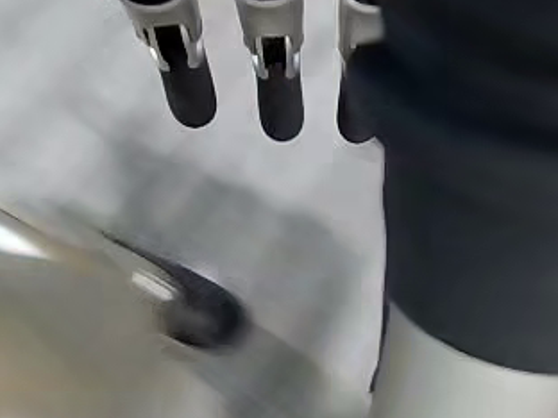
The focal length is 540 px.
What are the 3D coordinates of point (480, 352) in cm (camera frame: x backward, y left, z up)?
(-7.4, -2.9, -2.1)

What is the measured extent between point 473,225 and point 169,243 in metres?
0.50

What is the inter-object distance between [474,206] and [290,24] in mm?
120

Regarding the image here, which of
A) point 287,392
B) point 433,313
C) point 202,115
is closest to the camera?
point 433,313

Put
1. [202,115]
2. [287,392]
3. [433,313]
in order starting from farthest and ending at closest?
[287,392]
[202,115]
[433,313]

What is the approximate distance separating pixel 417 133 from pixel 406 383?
0.04 metres

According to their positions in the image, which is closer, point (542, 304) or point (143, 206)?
point (542, 304)

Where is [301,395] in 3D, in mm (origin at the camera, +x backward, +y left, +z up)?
(-537, -23, -191)

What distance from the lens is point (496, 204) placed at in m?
0.06

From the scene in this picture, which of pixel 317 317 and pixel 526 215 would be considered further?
pixel 317 317

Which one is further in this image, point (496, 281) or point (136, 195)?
point (136, 195)

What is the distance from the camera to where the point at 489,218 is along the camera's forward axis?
0.06 meters

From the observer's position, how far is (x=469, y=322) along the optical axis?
7.3cm

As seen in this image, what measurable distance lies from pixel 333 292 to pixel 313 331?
4.7 centimetres

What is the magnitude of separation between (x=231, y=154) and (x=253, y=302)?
0.506ft

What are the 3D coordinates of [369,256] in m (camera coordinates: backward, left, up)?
(-0.582, -0.100, -0.052)

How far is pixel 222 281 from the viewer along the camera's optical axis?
546 millimetres

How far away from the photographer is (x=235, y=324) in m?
0.53

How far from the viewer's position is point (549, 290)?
6.5 cm

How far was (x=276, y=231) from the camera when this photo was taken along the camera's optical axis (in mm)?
567

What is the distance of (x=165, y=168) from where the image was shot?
0.56 m

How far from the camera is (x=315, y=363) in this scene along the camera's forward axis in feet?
1.79
